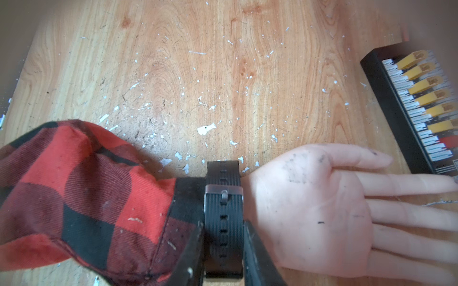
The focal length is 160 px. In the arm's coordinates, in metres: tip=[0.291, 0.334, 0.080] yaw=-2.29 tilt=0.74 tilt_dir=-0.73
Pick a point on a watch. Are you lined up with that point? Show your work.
Watch: pixel (223, 200)
Going straight down, the gripper lands at: (225, 230)
Offset right in the picture ≈ -0.002 m
Offset up in the picture ≈ 0.017 m
Picture right, in the arm's axes = (cos(yaw), sin(yaw)) = (cos(-2.29), sin(-2.29)) = (-0.659, -0.752)
Picture up, in the arm's axes = (-sin(yaw), cos(yaw)) = (0.752, -0.659)
Move = offset right × picture right + offset up × picture up = -0.002 × (-0.659, -0.752) + 0.017 × (0.752, -0.659) = (0.014, -0.010) m
New position = tip + move = (0.291, 0.334) + (0.014, -0.010) = (0.305, 0.324) m
Length of the move = √(0.014² + (-0.010)²) = 0.017 m
Lined up (within 0.02 m)? 0.017 < 0.02, so yes
